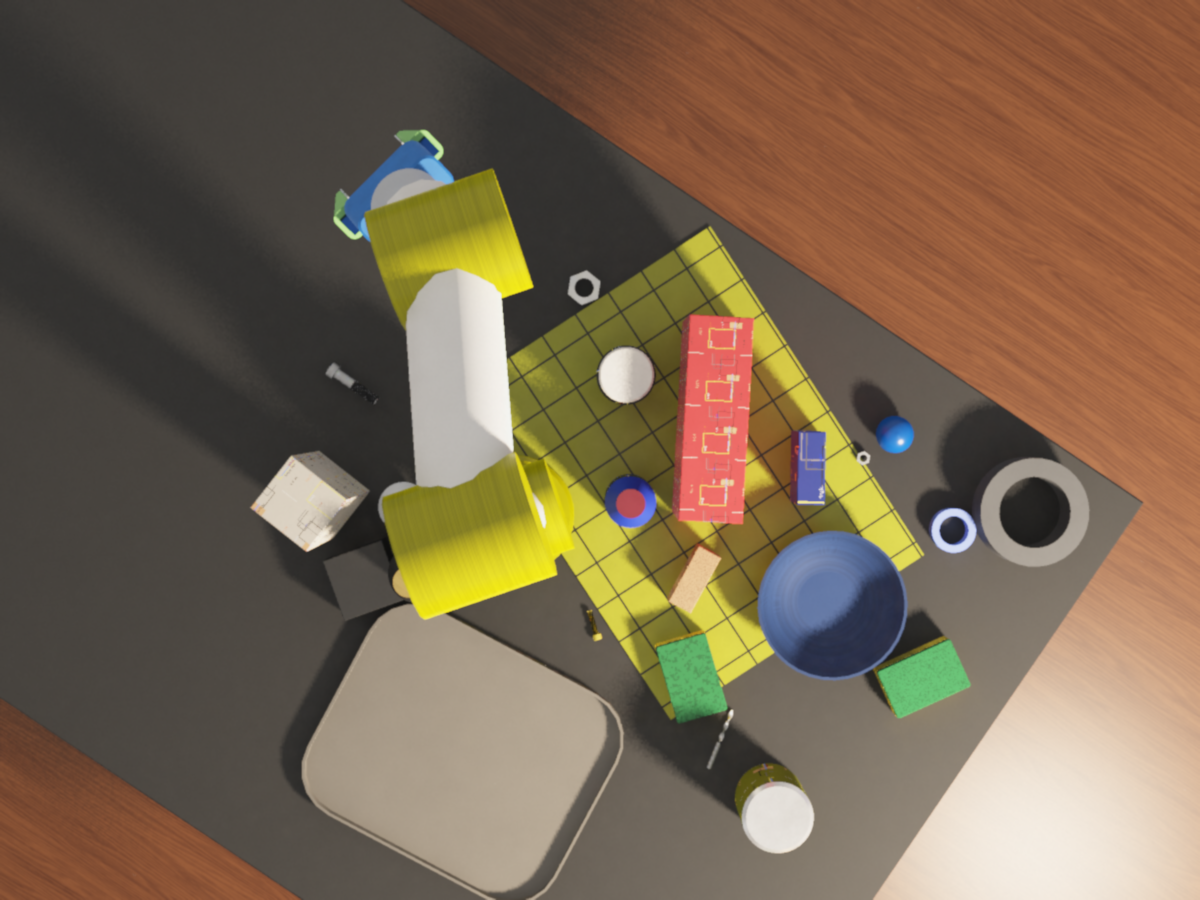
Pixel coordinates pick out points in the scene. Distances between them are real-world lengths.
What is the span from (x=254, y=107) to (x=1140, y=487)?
1.51m

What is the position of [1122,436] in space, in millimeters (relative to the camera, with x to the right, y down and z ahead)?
(788, -20, 2912)

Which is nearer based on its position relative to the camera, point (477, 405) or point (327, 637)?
point (477, 405)

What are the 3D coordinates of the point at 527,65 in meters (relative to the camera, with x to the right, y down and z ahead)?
(-0.109, -0.577, 2.898)

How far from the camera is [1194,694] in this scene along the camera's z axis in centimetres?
292.2

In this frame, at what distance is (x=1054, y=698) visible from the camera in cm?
292.2

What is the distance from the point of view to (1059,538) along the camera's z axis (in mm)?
2047

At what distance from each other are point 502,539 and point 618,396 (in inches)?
22.64

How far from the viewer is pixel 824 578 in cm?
208.9

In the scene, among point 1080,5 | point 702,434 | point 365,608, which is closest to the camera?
point 702,434

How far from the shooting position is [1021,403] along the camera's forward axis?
9.550 ft

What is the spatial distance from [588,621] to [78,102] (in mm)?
786

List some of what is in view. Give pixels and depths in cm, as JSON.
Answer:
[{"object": "sponge", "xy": [922, 676], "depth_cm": 206.8}]

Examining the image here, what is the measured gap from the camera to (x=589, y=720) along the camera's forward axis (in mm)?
2097

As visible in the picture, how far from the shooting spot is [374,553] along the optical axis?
6.722 ft

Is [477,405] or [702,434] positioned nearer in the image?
[477,405]

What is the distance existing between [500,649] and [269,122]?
0.62 metres

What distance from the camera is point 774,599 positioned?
2.08m
